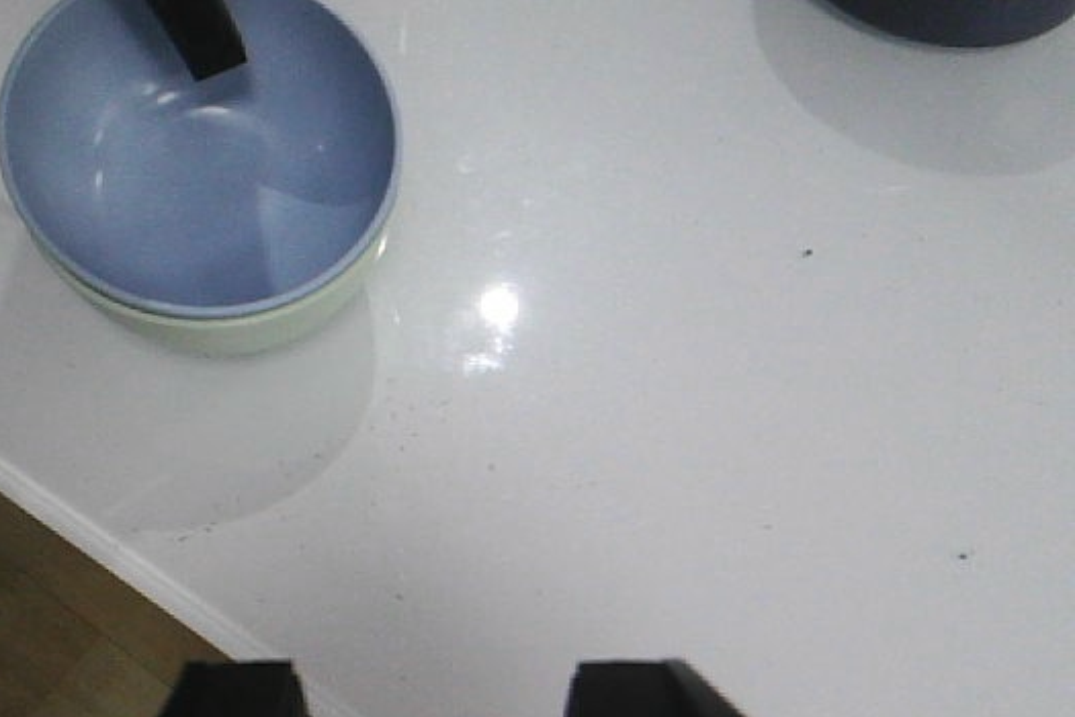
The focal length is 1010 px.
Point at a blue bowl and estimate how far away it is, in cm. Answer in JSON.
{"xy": [222, 197], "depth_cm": 40.2}
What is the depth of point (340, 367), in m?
0.39
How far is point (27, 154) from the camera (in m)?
0.35
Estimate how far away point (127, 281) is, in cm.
37.5
